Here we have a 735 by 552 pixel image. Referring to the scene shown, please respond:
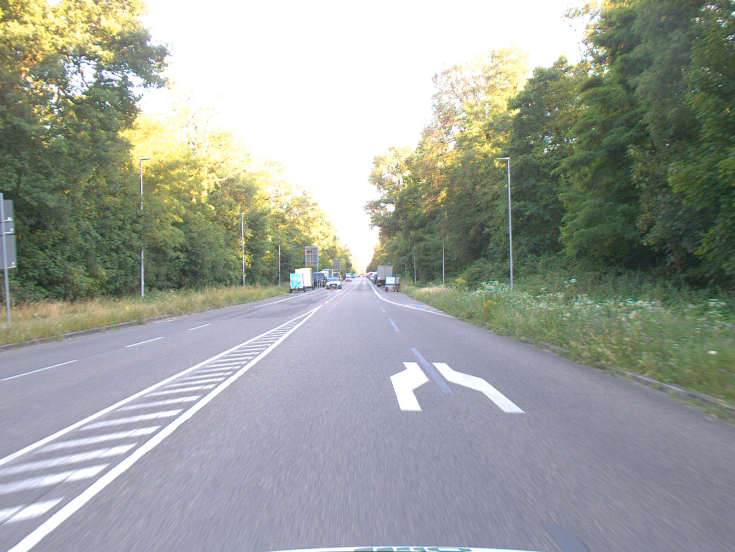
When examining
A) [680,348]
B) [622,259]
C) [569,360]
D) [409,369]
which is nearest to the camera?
[680,348]

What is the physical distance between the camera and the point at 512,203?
1984 inches

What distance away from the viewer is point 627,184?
99.0ft

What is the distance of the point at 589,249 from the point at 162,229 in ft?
108

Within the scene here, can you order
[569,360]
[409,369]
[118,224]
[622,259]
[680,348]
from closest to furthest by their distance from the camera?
[680,348], [409,369], [569,360], [622,259], [118,224]

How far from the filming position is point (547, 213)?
48.9 metres

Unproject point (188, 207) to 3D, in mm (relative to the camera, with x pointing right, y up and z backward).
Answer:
(-13758, 5016, -57056)

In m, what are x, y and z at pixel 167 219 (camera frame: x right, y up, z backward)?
(-13.46, 3.63, -50.07)

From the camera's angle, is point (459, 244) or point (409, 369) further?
point (459, 244)

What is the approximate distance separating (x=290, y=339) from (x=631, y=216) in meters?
16.3

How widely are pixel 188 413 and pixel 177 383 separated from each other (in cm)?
265

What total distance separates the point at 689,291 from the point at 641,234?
203 inches

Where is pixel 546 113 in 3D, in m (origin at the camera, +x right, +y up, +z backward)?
(13.89, 11.97, -57.37)

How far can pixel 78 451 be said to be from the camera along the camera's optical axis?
6.94m

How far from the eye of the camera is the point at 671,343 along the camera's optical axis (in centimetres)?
1153

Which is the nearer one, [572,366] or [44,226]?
[572,366]

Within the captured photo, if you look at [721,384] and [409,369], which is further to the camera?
[409,369]

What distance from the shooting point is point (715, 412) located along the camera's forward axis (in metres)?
9.21

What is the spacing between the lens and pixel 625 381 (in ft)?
38.8

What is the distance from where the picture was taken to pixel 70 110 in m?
30.7

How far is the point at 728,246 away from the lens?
1995cm

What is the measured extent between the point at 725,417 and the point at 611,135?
21253mm

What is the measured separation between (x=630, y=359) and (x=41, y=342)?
1637 cm
